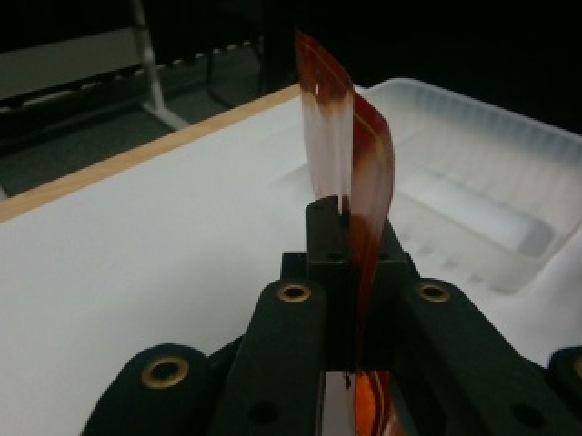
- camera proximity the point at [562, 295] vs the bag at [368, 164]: bag at [368, 164]
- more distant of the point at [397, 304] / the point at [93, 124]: point at [93, 124]
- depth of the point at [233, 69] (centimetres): 230
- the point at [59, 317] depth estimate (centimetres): 31
